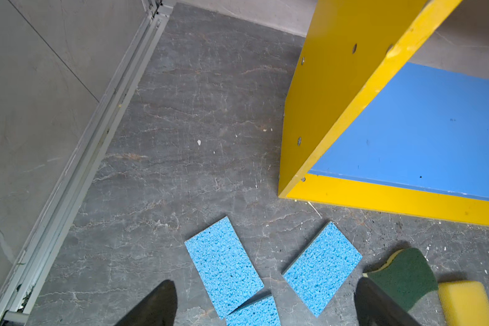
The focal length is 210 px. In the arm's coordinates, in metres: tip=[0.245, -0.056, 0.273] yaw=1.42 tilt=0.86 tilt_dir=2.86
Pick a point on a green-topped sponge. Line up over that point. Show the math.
Green-topped sponge: pixel (405, 278)
Where the gripper would land: (243, 272)
Offset right in the picture ≈ 0.268 m
Offset up in the picture ≈ -0.011 m
Picture right, in the arm's axes = (cos(yaw), sin(yaw)) = (cos(1.42), sin(1.42)) = (0.150, 0.989)
Picture up, in the arm's axes = (-sin(yaw), cos(yaw)) = (-0.989, 0.150)
Move = offset right * picture right + offset up * picture up = 0.268 * (0.150, 0.989) + (-0.011) * (-0.989, 0.150) = (0.051, 0.263) m
New position = tip + move = (0.245, -0.056) + (0.051, 0.263) = (0.296, 0.207) m
Distance to move = sqrt(0.051^2 + 0.263^2) = 0.268 m
Lined up before the move (within 0.02 m)? 0.268 >= 0.02, so no
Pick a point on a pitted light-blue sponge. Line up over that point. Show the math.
Pitted light-blue sponge: pixel (320, 270)
Where the gripper would land: (243, 272)
Offset right in the picture ≈ 0.124 m
Offset up in the picture ≈ 0.002 m
Picture right, in the arm's axes = (cos(yaw), sin(yaw)) = (cos(1.42), sin(1.42)) = (0.150, 0.989)
Picture up, in the arm's axes = (-sin(yaw), cos(yaw)) = (-0.989, 0.150)
Move = offset right * picture right + offset up * picture up = 0.124 * (0.150, 0.989) + 0.002 * (-0.989, 0.150) = (0.017, 0.123) m
New position = tip + move = (0.245, -0.056) + (0.017, 0.123) = (0.262, 0.067) m
Distance to move = sqrt(0.017^2 + 0.123^2) = 0.124 m
Lined up before the move (within 0.02 m)? 0.124 >= 0.02, so no
